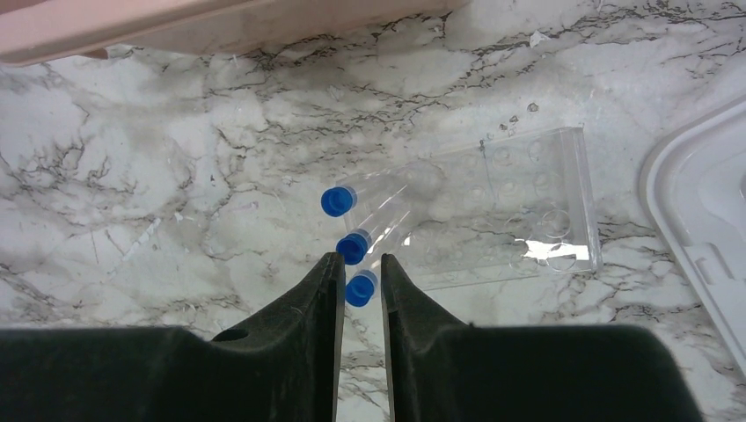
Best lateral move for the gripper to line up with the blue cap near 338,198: left.
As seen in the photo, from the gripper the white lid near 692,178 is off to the right.
